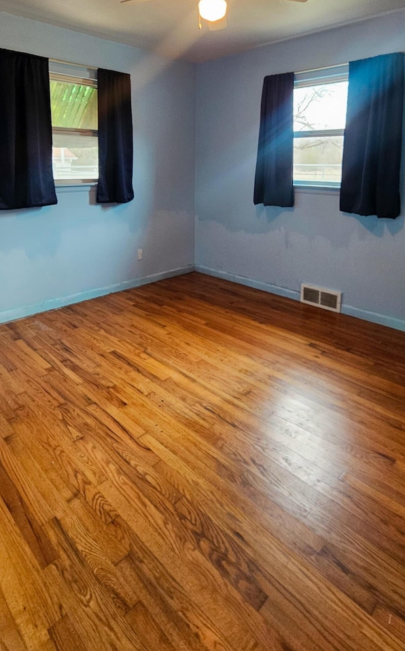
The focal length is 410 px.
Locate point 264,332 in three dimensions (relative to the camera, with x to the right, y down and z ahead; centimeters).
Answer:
(54, 6, 356)

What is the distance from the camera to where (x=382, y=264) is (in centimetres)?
361

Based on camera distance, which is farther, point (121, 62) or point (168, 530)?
point (121, 62)

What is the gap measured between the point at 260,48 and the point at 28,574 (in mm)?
4621

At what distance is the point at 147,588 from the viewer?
1.40 metres

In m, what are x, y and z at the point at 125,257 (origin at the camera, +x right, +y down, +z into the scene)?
(-0.86, -0.76, 4.56)

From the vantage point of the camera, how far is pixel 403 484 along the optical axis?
187 cm

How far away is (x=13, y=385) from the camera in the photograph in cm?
267

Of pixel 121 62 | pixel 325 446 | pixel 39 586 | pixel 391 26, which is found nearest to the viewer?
pixel 39 586

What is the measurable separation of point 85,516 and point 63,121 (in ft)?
11.3

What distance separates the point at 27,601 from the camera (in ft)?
4.43

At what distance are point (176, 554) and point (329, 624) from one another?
0.56 metres

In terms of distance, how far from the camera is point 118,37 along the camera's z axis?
3736 mm

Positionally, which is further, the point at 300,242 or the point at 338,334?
the point at 300,242

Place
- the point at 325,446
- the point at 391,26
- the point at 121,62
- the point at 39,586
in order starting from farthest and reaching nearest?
1. the point at 121,62
2. the point at 391,26
3. the point at 325,446
4. the point at 39,586

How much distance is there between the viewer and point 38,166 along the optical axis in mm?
3489

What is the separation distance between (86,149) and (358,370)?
319 cm

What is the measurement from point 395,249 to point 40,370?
3021mm

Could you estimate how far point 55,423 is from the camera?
7.54ft

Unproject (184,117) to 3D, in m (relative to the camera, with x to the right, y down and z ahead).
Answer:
(-0.21, -2.42, 4.76)

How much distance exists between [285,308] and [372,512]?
8.52 feet

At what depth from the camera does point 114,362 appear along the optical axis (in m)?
2.98

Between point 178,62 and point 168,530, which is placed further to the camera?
point 178,62
